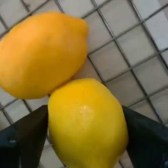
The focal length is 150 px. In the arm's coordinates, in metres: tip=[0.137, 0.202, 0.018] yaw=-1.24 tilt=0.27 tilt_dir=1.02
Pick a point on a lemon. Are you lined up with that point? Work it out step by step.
Lemon: at (87, 123)
Going straight down, the gripper lands at: (84, 111)
Error right in the image ≈ 0.004 m
Error up in the image ≈ 0.004 m
Image right, in the arm's axes = (cos(yaw), sin(yaw)) = (cos(-1.24), sin(-1.24)) = (0.325, -0.946)
Image up, in the arm's axes = (-sin(yaw), cos(yaw)) = (0.946, 0.325)
Move = error right × image right + error up × image up = 0.004 × (0.325, -0.946) + 0.004 × (0.946, 0.325) = (0.005, -0.002) m
New position = tip + move = (0.137, 0.202) + (0.005, -0.002) = (0.142, 0.200) m
Length of the move = √(0.005² + (-0.002)²) = 0.005 m
Lined up (within 0.02 m)? 0.005 < 0.02, so yes
